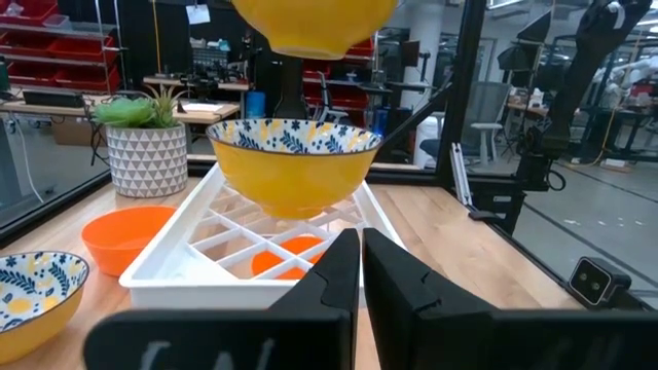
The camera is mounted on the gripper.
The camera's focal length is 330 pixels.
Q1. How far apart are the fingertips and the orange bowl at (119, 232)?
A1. 43.3 cm

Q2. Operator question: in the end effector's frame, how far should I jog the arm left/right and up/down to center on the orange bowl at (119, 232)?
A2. 28.8 cm to the left, 14.6 cm down

